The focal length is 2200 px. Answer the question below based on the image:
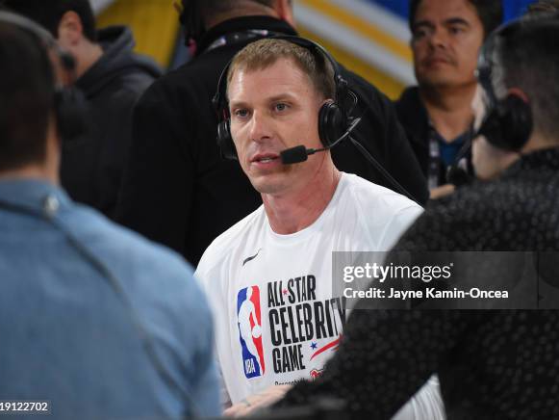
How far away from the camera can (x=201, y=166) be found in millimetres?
6258

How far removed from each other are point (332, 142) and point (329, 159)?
51 millimetres

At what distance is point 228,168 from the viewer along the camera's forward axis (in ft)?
20.5

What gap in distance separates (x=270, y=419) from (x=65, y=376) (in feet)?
1.05

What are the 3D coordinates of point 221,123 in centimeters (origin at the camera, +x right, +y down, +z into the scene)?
(-15, -22, 564)

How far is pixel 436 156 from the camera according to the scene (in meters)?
7.66

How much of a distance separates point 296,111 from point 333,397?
83.4 inches

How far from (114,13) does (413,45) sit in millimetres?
2680

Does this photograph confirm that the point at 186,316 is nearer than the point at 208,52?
Yes

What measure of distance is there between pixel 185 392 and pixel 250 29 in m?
3.62

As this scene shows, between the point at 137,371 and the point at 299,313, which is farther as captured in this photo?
the point at 299,313

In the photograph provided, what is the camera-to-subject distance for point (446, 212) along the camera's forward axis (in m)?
3.47

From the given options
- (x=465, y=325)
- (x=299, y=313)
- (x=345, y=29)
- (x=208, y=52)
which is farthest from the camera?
(x=345, y=29)

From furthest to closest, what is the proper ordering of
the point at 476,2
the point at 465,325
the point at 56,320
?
the point at 476,2, the point at 465,325, the point at 56,320

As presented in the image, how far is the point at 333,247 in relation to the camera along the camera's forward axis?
507 cm

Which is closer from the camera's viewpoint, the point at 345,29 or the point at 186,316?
the point at 186,316

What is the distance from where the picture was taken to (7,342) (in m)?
2.87

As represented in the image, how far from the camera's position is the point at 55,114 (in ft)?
10.1

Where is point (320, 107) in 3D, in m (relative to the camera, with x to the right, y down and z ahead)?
(0.10, -0.26, 5.56)

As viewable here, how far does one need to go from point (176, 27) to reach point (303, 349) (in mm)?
5575

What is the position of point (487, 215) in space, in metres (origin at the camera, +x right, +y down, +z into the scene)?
(0.33, 0.01, 3.44)

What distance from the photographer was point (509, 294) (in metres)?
3.57

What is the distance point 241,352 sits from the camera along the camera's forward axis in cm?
507
